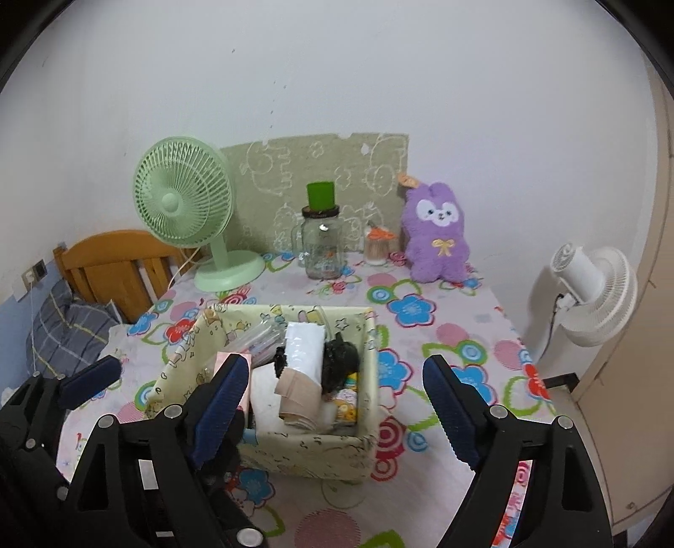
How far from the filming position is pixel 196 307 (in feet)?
1.499

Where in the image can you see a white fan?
(594, 287)

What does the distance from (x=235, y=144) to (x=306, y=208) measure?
0.264m

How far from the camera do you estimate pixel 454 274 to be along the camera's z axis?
472 mm

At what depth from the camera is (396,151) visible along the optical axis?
49.9 cm

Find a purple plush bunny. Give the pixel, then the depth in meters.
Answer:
[436, 234], 0.465 meters

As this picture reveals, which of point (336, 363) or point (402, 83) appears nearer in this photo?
point (336, 363)

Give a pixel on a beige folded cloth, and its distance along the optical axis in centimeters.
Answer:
(297, 398), 16.7 centimeters

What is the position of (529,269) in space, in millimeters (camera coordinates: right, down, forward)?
(571, -59, 603)

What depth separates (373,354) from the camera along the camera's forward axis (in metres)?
0.215

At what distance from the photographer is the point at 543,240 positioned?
21.74 inches

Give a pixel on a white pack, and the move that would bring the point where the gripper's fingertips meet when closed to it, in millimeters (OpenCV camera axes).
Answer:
(304, 348), offset (-25, 11, 74)

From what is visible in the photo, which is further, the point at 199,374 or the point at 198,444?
the point at 199,374

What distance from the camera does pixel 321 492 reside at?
18.8 cm

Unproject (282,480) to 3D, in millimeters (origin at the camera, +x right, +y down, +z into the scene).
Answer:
(-50, 185, 198)

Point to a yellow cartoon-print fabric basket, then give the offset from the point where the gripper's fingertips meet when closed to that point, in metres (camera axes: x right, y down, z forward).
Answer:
[312, 455], offset (-0.017, 0.084, 0.031)

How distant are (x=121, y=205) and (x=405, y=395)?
35.95 inches

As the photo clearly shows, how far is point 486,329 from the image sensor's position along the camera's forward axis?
36.2 cm

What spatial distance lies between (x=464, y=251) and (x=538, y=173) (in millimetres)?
344

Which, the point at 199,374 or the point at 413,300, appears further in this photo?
the point at 413,300

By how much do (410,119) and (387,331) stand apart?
0.444 metres

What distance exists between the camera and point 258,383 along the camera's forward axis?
236mm
